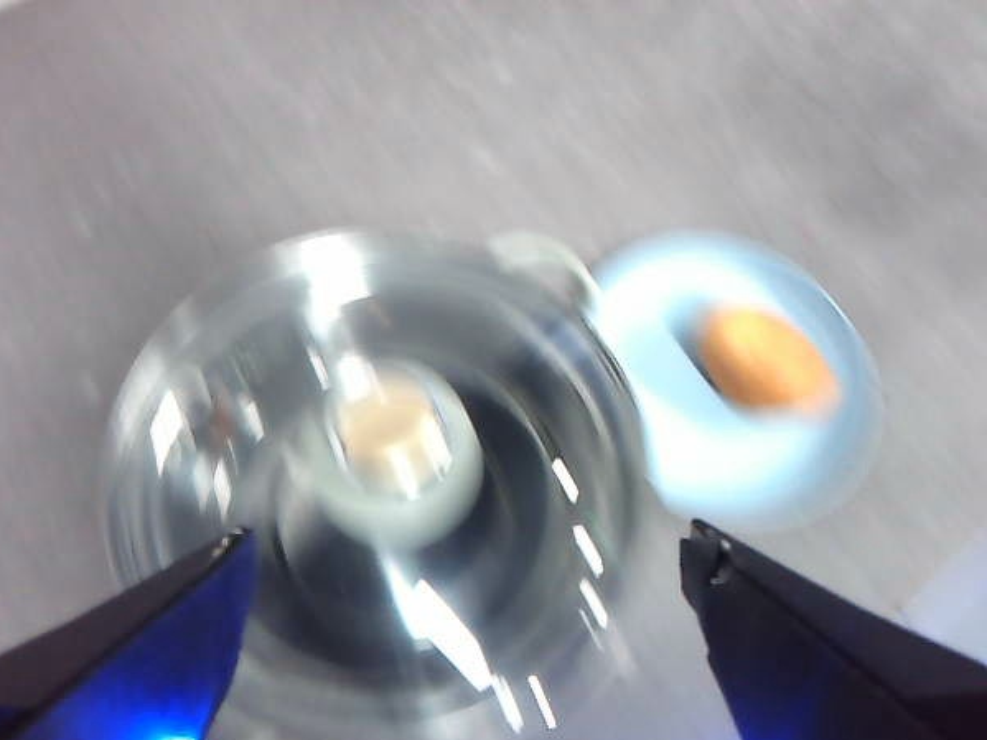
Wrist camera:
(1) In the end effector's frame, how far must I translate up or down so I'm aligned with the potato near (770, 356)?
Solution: Down: 0.068 m.
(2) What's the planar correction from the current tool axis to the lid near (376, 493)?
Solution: Left: 0.038 m, down: 0.068 m.
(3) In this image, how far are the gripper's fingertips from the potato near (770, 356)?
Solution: ~0.382 m.
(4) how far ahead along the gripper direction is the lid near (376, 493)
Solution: ~0.149 m.
